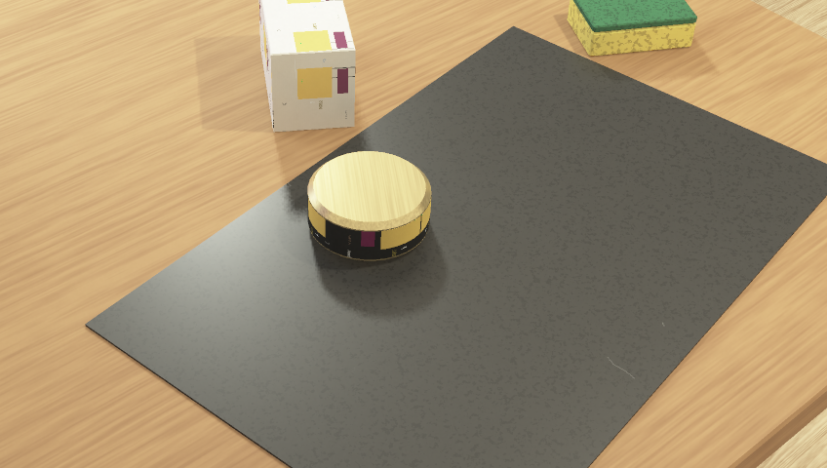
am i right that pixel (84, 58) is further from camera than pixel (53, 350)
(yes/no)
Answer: Yes.
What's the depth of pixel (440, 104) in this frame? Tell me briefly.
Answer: Pixel (440, 104) is at a depth of 100.6 cm.
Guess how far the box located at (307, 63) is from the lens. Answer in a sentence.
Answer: The image puts the box located at (307, 63) at a depth of 93.6 cm.
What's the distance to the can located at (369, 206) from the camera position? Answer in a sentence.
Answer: The depth at the can located at (369, 206) is 85.4 cm.
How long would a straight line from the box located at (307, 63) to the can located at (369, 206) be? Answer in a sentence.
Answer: A straight line from the box located at (307, 63) to the can located at (369, 206) would be 14.3 cm long.
